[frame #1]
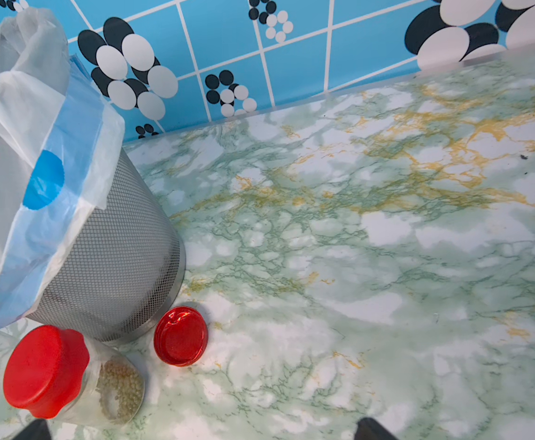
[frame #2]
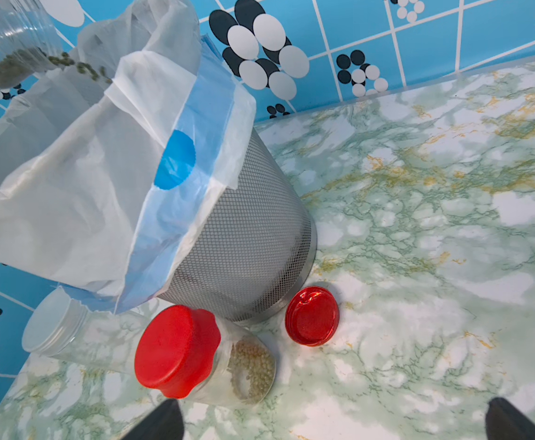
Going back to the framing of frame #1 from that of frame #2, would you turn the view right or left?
Right

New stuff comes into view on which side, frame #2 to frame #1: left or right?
Right

